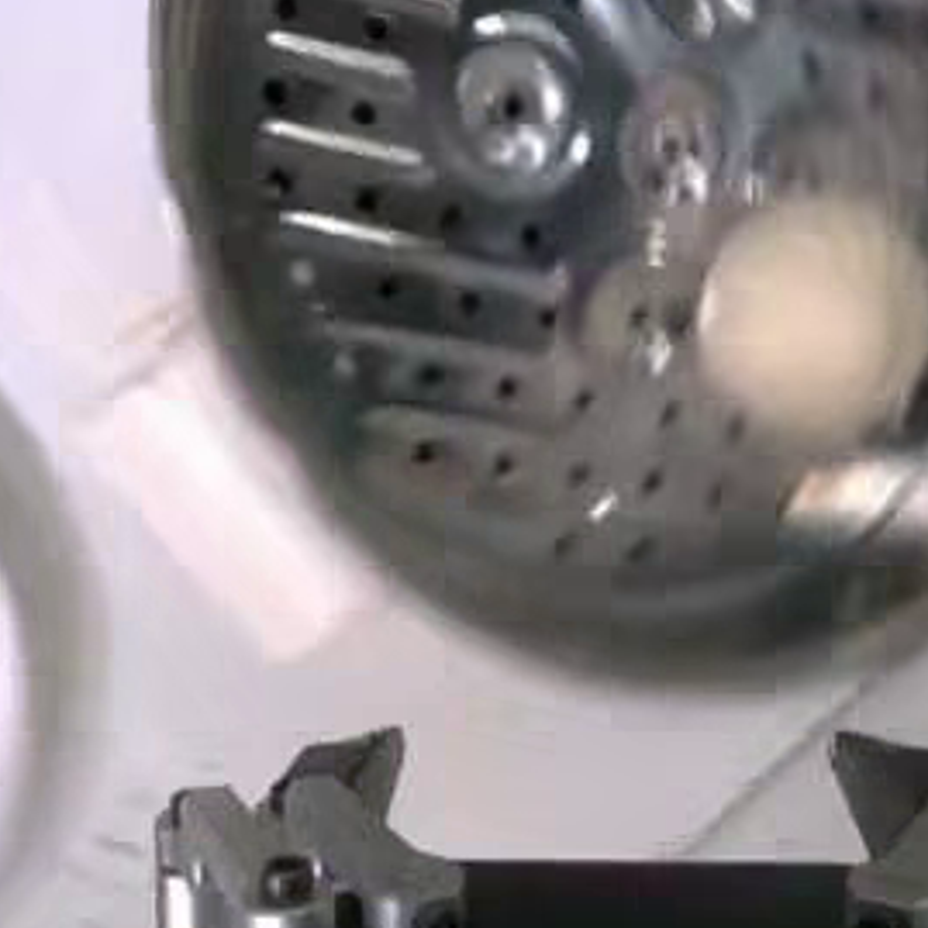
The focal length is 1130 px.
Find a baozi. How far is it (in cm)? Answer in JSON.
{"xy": [815, 312], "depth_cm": 32.3}
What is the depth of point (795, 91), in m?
0.35
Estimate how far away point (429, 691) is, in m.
0.51
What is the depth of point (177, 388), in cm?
26.3
